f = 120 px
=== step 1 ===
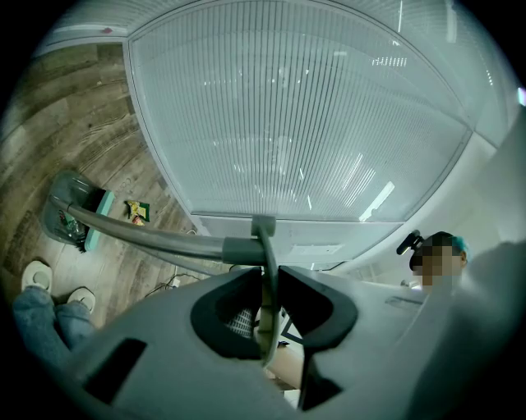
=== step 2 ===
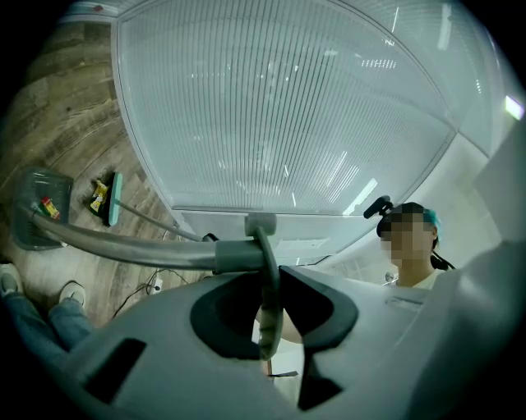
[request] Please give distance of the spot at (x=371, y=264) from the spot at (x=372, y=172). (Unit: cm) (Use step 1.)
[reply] 332.6 centimetres
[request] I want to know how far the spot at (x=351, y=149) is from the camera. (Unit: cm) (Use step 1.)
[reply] 55.7 centimetres
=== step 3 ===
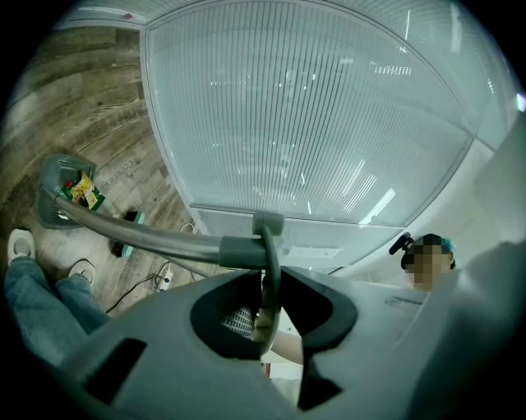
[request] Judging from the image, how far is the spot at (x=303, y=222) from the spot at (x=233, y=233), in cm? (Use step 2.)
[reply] 72.5 centimetres
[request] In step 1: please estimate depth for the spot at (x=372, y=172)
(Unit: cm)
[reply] 64.5 centimetres
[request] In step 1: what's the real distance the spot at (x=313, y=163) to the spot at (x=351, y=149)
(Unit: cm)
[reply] 22.7 centimetres
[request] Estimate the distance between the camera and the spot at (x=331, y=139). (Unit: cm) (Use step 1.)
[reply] 52.9 centimetres
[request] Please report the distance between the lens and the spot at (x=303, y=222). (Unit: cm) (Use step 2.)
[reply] 119.5 centimetres
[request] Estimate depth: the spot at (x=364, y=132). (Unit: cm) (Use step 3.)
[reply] 47.5 centimetres
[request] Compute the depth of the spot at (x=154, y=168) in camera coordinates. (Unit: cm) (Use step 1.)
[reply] 58.4 centimetres
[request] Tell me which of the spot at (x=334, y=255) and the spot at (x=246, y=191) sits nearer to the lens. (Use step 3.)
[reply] the spot at (x=246, y=191)
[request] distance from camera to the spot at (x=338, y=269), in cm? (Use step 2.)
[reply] 361.6 centimetres
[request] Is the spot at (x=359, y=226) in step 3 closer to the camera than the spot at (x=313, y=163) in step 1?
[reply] no
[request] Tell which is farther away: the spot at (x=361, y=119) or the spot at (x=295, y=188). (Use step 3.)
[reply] the spot at (x=295, y=188)
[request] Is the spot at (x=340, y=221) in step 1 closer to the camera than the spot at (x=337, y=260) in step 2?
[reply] yes
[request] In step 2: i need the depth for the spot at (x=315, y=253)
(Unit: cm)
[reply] 219.2 centimetres
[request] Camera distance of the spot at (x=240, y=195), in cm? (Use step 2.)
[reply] 86.5 centimetres
